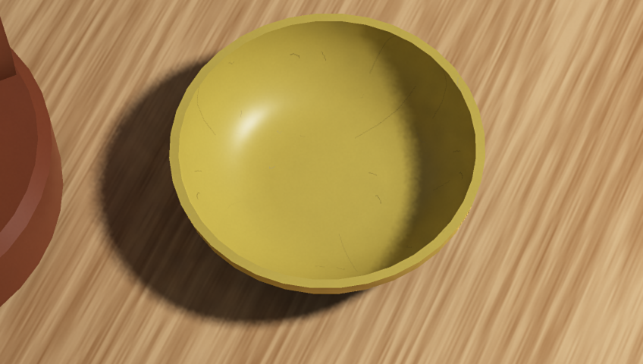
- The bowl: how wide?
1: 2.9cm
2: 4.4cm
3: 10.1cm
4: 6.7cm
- 3
